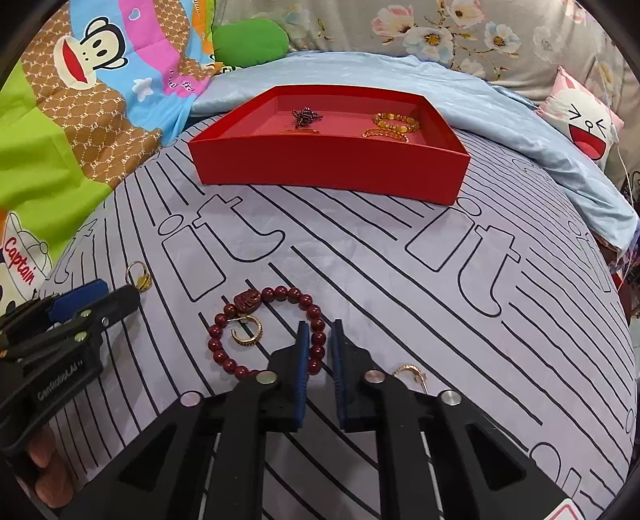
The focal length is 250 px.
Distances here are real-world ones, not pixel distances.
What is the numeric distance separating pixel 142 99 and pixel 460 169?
0.547 metres

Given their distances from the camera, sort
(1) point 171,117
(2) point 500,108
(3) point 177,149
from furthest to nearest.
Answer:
(2) point 500,108, (1) point 171,117, (3) point 177,149

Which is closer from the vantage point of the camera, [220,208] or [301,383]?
[301,383]

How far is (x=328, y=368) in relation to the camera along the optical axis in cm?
11.8

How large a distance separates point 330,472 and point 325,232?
0.482 ft

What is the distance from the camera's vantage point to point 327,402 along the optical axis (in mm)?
107

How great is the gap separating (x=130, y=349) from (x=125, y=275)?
6.8 cm

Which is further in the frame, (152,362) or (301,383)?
(152,362)

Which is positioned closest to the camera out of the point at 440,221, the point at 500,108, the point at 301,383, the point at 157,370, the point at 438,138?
the point at 301,383

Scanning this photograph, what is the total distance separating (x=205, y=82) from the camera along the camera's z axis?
1.375ft

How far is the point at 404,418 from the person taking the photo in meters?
0.057

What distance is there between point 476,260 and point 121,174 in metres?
0.455

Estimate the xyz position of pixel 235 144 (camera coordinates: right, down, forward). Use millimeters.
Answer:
(-71, -103, 178)

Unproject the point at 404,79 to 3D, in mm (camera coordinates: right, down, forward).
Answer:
(200, -454, 441)

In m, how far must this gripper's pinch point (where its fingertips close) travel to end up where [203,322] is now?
0.071

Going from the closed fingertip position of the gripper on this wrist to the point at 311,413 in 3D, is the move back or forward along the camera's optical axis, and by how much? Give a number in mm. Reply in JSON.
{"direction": "back", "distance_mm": 25}

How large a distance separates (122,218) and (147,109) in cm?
31.9

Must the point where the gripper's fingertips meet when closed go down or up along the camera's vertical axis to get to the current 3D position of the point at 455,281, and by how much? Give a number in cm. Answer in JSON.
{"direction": "up", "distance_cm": 2.9}

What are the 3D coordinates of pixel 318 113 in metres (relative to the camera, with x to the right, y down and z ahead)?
(-0.005, -0.245, 0.336)

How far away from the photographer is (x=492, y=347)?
11.5cm

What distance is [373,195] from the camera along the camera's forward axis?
0.646ft

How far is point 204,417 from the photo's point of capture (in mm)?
60

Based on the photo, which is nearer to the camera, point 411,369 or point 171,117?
point 411,369

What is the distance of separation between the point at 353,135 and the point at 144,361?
31.8 centimetres

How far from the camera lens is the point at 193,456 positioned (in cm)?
4.6

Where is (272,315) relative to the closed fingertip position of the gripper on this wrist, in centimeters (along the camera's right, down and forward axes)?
(-2.8, -1.0, 0.7)

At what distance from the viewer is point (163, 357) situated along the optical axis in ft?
0.389
